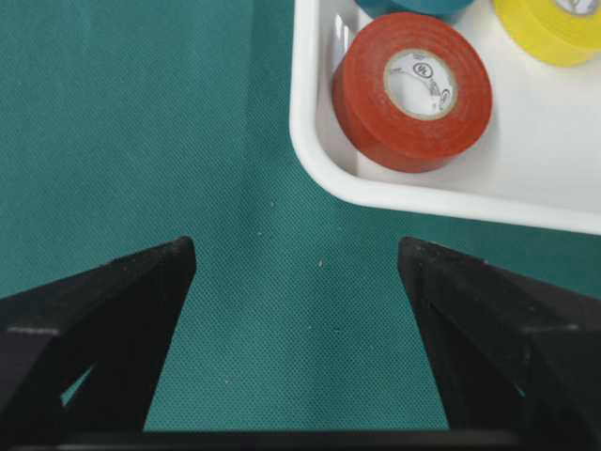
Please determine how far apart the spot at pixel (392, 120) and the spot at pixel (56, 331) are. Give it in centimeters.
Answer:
Approximately 21.3 cm.
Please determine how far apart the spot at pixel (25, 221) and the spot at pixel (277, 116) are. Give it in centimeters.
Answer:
Approximately 11.7 cm.
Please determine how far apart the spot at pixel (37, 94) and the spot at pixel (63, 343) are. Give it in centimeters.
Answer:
Approximately 20.2 cm.
